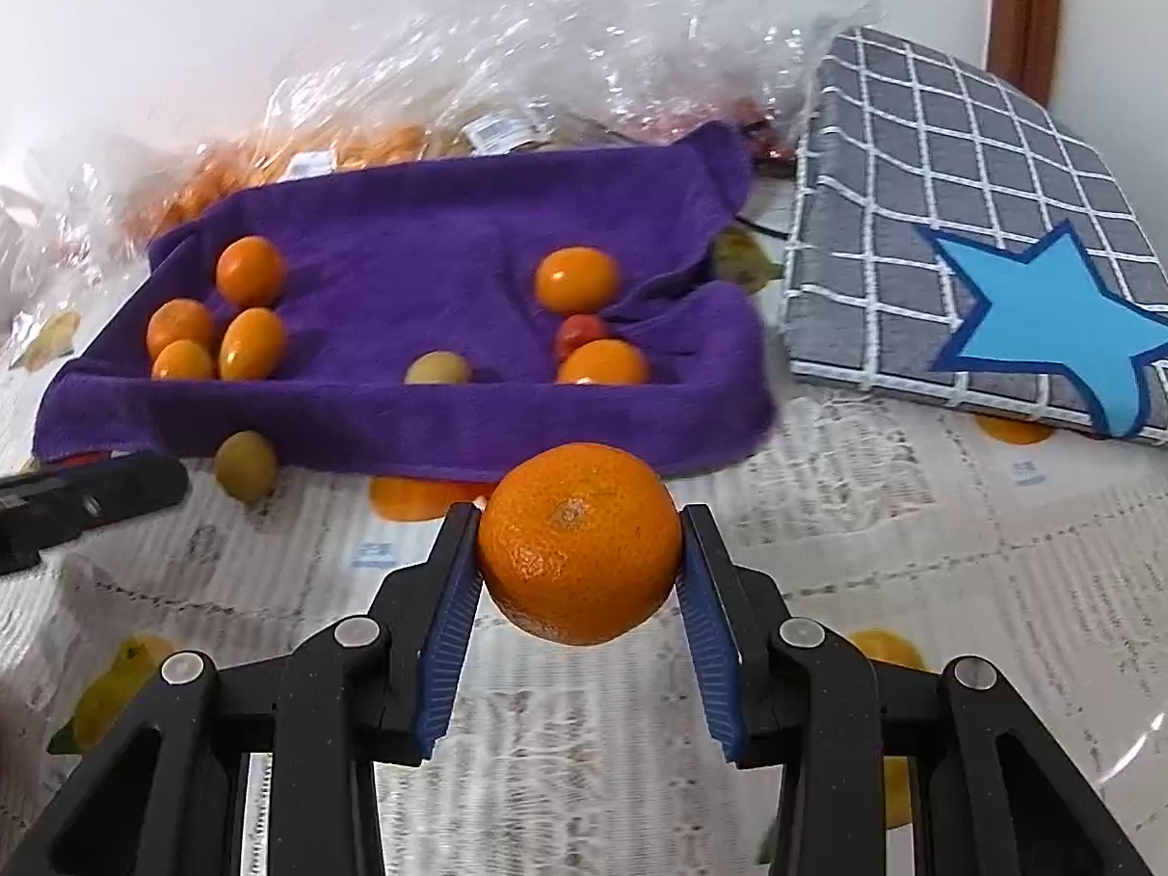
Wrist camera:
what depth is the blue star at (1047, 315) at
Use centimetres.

21.3 cm

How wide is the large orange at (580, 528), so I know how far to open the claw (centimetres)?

3.8 cm

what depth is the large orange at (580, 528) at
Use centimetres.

10.2 cm

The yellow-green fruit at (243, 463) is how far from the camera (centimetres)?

20.2 cm

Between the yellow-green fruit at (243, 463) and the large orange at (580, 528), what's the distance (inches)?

6.5 in

